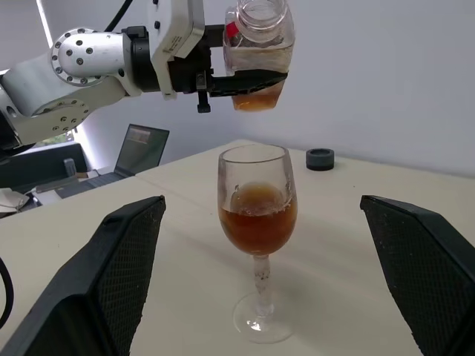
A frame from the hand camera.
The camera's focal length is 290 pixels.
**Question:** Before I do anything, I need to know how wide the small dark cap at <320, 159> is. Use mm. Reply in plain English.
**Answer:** From the image, the width of the small dark cap at <320, 159> is estimated at 60 mm.

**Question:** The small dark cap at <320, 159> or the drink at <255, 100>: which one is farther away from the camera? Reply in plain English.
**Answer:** Between the small dark cap at <320, 159> and the drink at <255, 100>, the greater distance from the camera belongs to the small dark cap.

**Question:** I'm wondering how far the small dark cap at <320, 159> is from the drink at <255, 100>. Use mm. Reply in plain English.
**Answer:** The estimated distance from the small dark cap at <320, 159> to the drink at <255, 100> is 392 mm.

